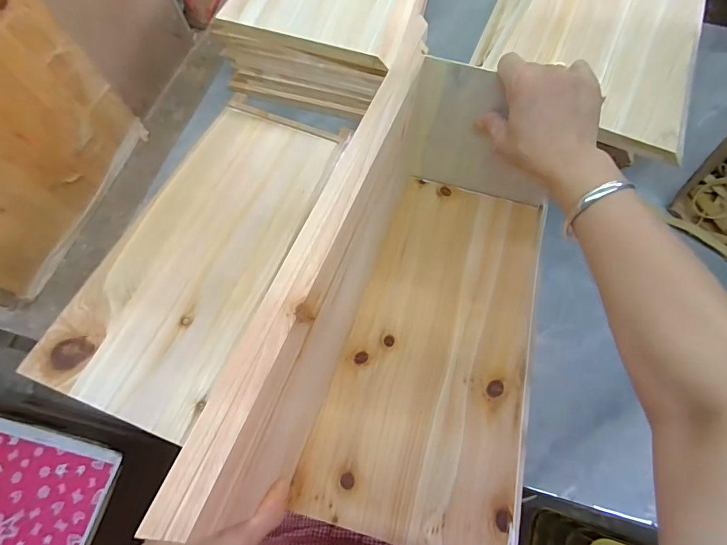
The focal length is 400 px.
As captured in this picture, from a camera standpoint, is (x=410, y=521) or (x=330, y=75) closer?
(x=410, y=521)

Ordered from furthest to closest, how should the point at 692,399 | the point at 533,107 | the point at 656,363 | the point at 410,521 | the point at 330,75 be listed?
the point at 330,75
the point at 410,521
the point at 533,107
the point at 656,363
the point at 692,399

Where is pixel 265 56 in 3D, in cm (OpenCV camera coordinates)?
(-13.2, -29.8, 57.9)

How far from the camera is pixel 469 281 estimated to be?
0.485 m

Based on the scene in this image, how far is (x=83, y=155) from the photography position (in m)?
0.556

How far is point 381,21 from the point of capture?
0.534 m

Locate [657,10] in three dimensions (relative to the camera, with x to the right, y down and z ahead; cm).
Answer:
(37.5, -33.2, 49.3)

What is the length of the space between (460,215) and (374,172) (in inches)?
8.50

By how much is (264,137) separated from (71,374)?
0.377 metres

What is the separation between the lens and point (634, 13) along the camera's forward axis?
1.621 ft

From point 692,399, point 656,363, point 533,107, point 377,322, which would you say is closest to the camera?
point 692,399

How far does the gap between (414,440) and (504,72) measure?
37.4cm

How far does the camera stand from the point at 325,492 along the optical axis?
40.6cm

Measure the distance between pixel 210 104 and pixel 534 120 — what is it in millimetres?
490

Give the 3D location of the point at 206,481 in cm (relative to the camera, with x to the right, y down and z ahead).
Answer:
(-8.2, 11.1, 21.7)

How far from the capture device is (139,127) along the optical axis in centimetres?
63.2

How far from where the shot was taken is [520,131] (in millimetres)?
354

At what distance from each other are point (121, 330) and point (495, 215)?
47.1cm

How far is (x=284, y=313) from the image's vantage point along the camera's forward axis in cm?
26.0

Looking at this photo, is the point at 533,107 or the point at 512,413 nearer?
the point at 533,107

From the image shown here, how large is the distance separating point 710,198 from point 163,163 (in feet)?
2.503

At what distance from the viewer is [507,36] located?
499 mm

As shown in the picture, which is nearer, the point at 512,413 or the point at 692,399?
the point at 692,399
